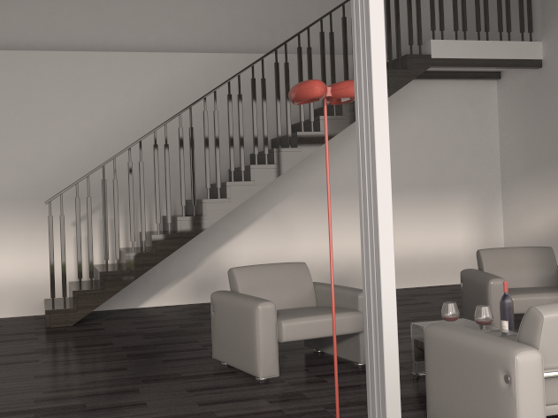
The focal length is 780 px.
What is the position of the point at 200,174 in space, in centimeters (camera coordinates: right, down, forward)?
(-94, -41, 935)

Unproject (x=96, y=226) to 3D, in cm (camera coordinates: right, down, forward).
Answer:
(-210, 20, 899)

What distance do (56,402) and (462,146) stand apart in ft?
22.9

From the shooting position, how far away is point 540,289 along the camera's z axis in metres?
6.34

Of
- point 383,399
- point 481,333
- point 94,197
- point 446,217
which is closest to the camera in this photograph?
point 383,399

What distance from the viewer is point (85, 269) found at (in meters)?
8.95

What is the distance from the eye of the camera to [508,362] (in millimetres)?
3437

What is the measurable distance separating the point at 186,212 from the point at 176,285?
0.88 metres

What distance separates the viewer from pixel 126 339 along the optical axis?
7.05 metres

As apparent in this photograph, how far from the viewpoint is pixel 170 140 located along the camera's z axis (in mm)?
9241

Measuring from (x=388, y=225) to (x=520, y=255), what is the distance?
4467mm

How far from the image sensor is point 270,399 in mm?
4811

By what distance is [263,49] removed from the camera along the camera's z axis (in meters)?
10.6

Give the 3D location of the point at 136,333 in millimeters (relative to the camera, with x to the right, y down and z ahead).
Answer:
(-1337, 1168, 7359)

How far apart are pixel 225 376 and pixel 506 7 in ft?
20.4

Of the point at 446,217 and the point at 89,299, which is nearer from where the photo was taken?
the point at 89,299

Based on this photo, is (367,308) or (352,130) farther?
(352,130)

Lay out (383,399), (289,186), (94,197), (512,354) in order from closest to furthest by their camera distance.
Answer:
(383,399) < (512,354) < (94,197) < (289,186)

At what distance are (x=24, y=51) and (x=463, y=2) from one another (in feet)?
16.9

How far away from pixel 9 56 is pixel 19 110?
24.3 inches

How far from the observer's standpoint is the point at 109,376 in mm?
5572

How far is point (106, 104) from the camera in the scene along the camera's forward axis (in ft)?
29.6
